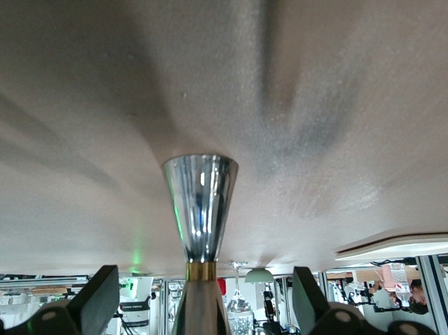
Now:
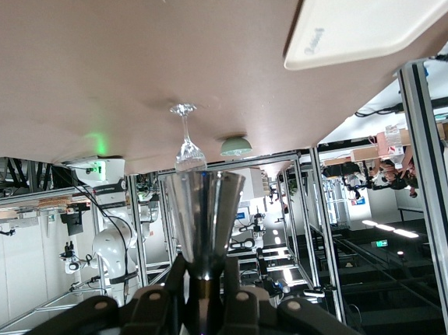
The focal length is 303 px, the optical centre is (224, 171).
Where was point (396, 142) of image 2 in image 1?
[402, 280]
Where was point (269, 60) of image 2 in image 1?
[323, 253]
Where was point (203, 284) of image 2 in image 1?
moved
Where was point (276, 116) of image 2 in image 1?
[304, 264]
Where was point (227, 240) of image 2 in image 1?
moved
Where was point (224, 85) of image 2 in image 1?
[279, 258]
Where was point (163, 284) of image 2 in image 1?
on the gripper
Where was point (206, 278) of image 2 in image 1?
moved
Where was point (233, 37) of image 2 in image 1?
[307, 250]
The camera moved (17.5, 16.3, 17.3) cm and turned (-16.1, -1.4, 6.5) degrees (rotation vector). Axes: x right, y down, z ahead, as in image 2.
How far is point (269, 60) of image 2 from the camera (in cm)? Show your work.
Match in image 1: (323, 253)
Lens distortion: small
With the camera's turn undone = (323, 253) rotated by (16.1, 1.4, -6.5) degrees = (332, 155)
Shift in y = 155 - 60 = 95 px
Pixels from centre = 155 - 171 = -16 px
Depth = (focal length * move down - pixels from centre * move ahead) / shift = (303 * 16.3 - (-16) * 17.3) / 95 = (4938.9 - (-276.8)) / 95 = 5215.7 / 95 = 54.9 cm
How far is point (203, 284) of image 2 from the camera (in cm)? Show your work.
Match in image 1: it moved, so can't triangulate
Depth ≈ 14.0 cm
